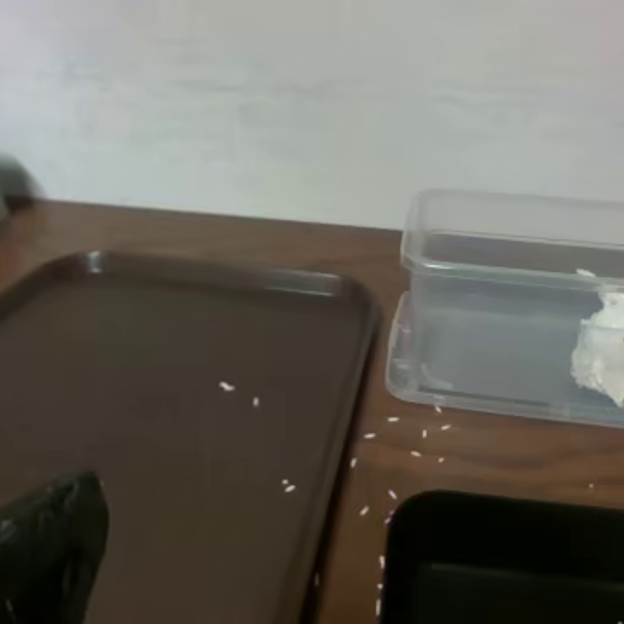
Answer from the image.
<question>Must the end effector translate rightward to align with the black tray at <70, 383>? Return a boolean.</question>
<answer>false</answer>
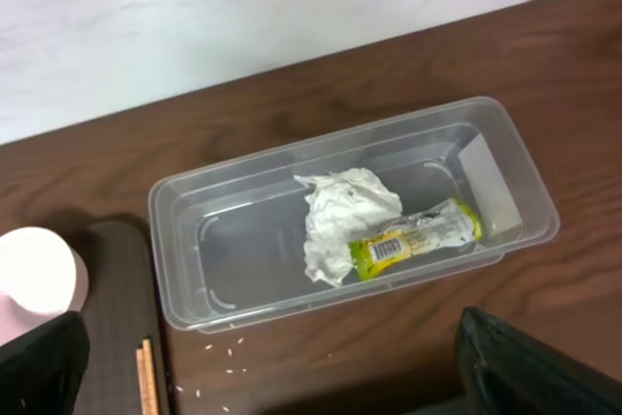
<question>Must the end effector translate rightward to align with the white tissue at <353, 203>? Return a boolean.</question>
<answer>true</answer>
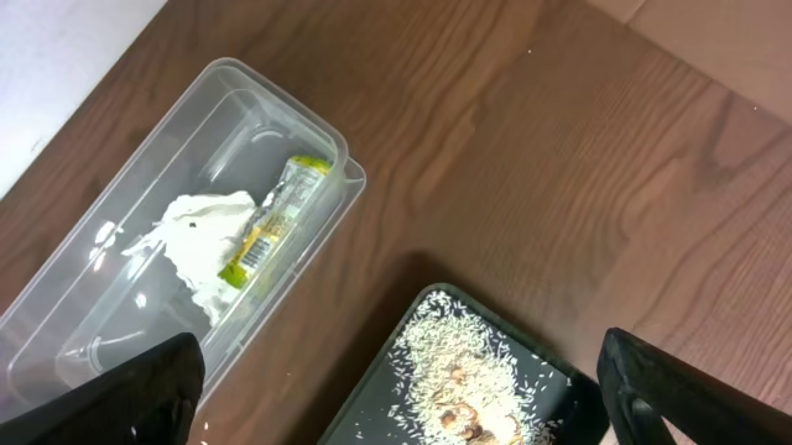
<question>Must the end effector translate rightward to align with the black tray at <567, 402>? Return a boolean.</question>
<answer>true</answer>
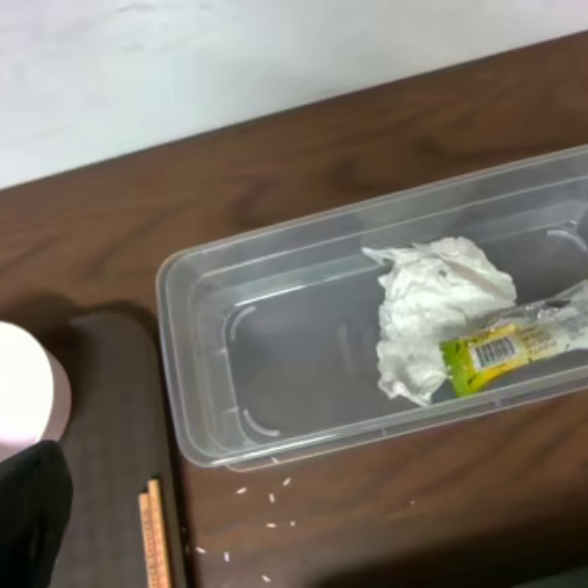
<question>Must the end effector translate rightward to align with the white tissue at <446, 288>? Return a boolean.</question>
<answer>true</answer>
